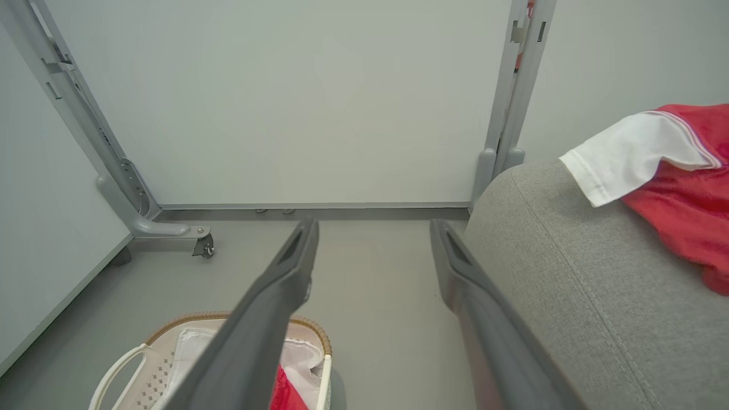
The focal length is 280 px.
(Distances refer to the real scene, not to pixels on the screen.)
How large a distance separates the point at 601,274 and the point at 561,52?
0.518 metres

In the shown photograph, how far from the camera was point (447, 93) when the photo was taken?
618 mm

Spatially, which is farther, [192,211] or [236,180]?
[192,211]

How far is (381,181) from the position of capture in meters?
0.757

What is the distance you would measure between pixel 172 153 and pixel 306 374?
66.1 cm

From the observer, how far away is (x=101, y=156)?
67.8 centimetres

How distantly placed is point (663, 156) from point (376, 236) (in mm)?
611

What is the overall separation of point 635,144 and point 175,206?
1.040 meters

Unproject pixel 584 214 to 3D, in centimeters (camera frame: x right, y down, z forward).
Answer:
(24.2, 1.1, 30.3)

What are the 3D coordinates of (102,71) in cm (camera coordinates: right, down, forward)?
(-61.2, -31.4, 62.6)

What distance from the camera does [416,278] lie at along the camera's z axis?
0.671 meters

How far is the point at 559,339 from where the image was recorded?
0.810ft

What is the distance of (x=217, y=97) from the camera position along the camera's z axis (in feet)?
2.137

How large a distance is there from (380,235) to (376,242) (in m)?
0.034

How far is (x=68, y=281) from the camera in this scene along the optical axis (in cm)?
58.6

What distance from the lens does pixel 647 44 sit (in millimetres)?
530

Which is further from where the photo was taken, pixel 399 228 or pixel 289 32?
pixel 399 228

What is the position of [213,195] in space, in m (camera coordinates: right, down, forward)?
(-0.442, -0.029, 0.820)

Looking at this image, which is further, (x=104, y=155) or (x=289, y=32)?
(x=104, y=155)

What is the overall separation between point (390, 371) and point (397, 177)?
1.465ft

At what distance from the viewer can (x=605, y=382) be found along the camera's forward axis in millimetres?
203

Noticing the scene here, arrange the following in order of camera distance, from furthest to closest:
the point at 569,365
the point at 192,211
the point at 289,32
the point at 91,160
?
the point at 192,211 > the point at 91,160 > the point at 289,32 > the point at 569,365

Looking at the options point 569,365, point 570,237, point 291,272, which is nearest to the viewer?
point 291,272
